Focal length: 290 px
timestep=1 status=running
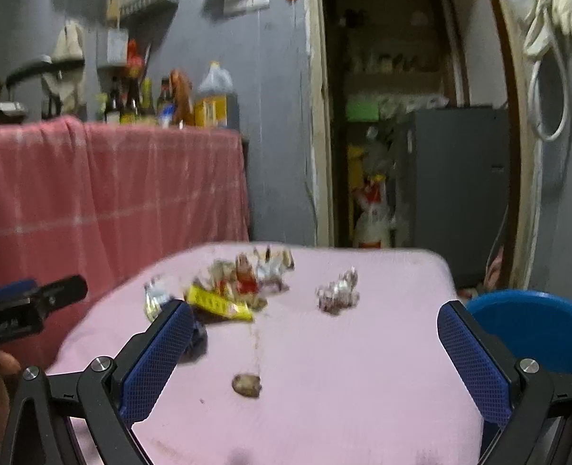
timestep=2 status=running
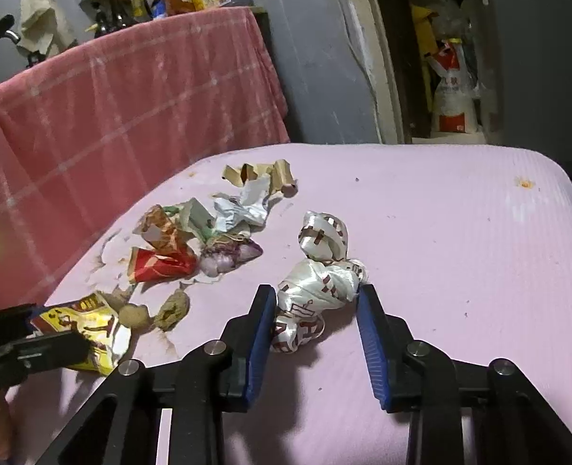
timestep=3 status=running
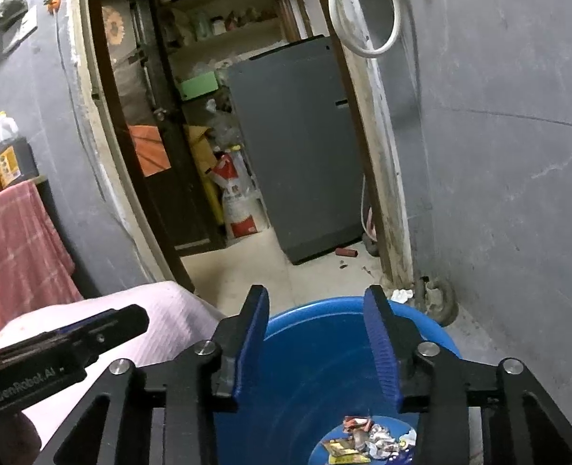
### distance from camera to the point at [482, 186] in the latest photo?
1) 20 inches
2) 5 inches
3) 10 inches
1) 20 inches

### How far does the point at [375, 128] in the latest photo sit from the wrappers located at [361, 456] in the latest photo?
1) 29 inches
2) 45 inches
1) 29 inches

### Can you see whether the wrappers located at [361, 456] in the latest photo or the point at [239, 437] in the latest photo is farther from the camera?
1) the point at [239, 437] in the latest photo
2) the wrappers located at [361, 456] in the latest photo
2) the wrappers located at [361, 456] in the latest photo

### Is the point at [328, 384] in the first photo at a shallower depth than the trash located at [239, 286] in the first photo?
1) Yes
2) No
1) Yes

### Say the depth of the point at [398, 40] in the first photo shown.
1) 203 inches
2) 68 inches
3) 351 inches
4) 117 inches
2) 68 inches

